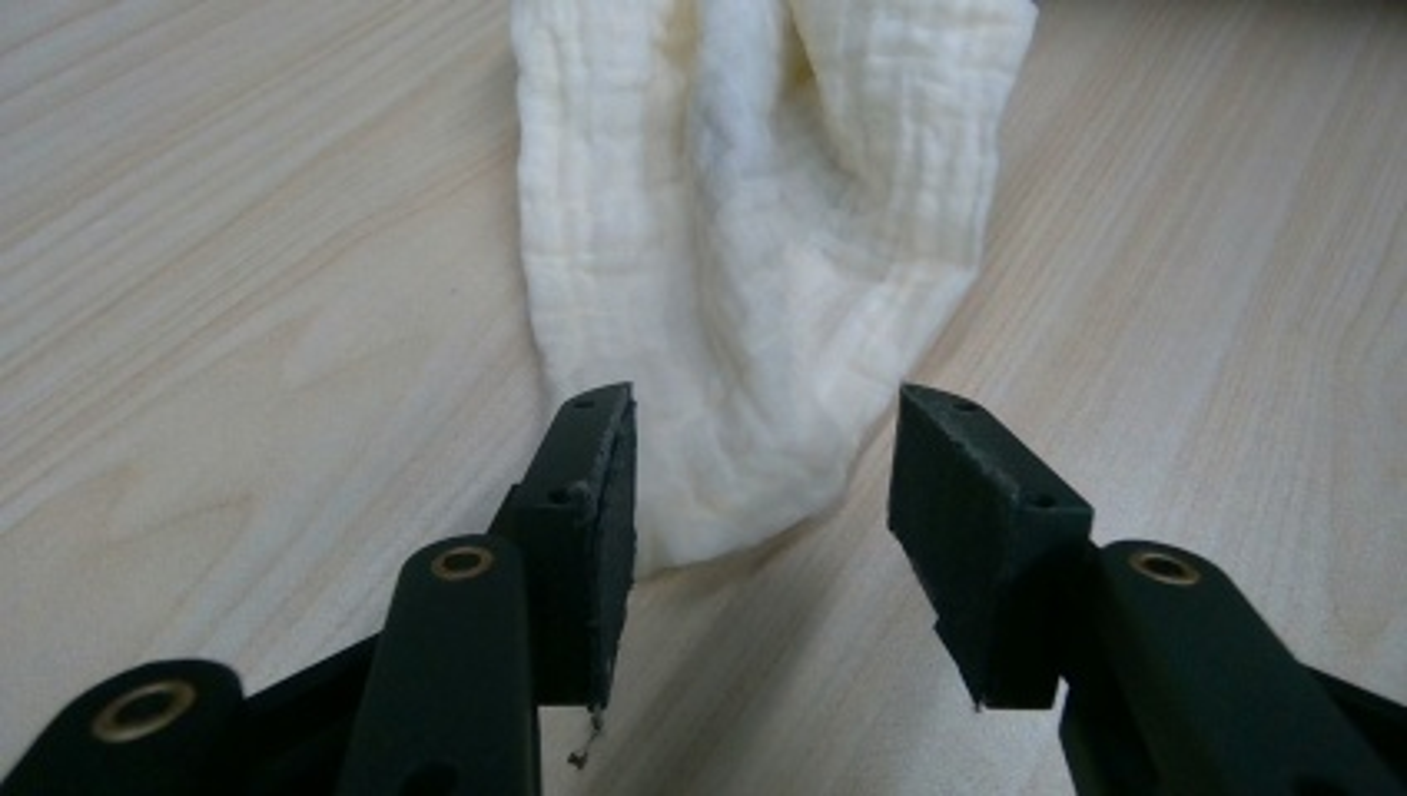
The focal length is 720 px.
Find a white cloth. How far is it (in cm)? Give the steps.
Pixel: (758, 160)
Endpoints: (529, 286), (967, 286)
Span in pixels = 967 - 529 = 438 px
Real span ≈ 9.0 cm
Distance = focal length × real span / span in pixels = 720 × 9.0 / 438 = 14.8 cm
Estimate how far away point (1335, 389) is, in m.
0.15
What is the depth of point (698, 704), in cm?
11.5
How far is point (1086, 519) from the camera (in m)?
0.07
